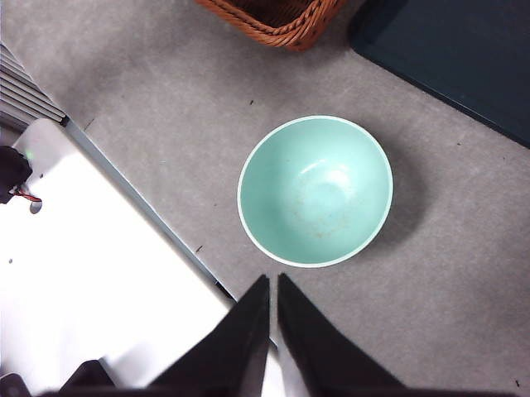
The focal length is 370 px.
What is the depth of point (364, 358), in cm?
7.4
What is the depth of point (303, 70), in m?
0.37
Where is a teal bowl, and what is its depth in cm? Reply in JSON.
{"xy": [315, 185], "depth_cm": 33.7}
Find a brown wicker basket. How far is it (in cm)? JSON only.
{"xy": [293, 24], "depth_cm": 31.3}
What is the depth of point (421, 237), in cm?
30.1
